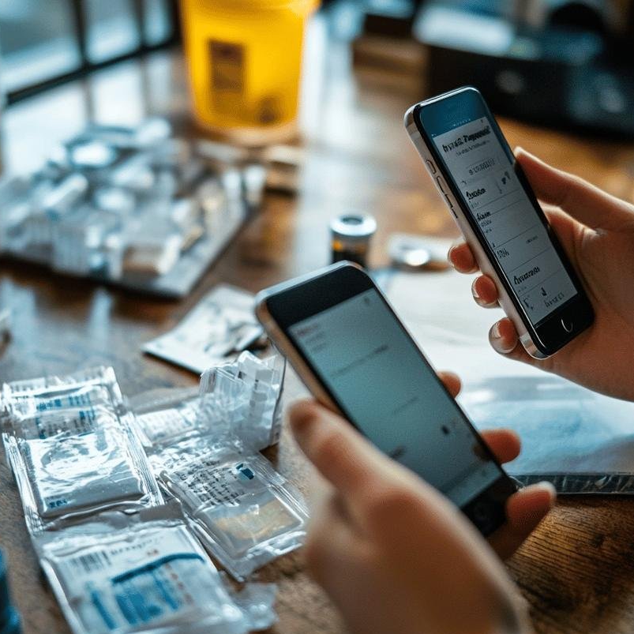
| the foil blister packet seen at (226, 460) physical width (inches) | 2.3 |
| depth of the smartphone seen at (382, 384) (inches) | 20.0 |
